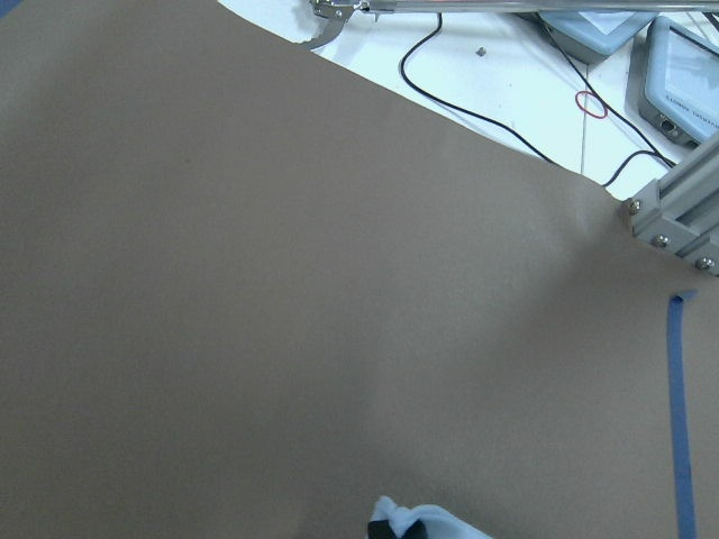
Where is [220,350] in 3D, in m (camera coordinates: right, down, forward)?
(-0.056, 0.031, 0.209)

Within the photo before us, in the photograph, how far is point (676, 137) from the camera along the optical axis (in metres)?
0.60

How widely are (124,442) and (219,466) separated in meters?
0.03

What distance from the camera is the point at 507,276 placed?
27.7 centimetres

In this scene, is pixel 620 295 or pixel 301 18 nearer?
pixel 620 295

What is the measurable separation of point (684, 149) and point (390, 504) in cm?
59.5

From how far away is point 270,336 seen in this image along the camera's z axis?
0.22m

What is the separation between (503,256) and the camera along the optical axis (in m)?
0.28

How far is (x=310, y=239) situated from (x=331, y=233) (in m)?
0.01

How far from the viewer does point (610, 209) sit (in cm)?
33.2

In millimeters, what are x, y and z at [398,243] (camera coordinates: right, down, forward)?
(19, -15, 266)

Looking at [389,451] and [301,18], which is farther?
[301,18]

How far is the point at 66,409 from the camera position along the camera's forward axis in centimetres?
18.2

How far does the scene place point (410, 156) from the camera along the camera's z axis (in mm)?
301

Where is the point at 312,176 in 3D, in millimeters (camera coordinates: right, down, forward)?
(-24, -50, 271)

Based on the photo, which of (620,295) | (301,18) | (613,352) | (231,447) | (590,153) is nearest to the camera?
(231,447)

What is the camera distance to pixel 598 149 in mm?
556

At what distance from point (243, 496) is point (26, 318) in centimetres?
10.3

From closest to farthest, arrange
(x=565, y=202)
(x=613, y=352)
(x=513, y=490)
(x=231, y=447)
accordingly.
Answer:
(x=231, y=447)
(x=513, y=490)
(x=613, y=352)
(x=565, y=202)

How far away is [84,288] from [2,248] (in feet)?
0.11

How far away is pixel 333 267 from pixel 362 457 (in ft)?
0.28

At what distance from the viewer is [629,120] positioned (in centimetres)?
60.6

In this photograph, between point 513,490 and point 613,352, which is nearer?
point 513,490
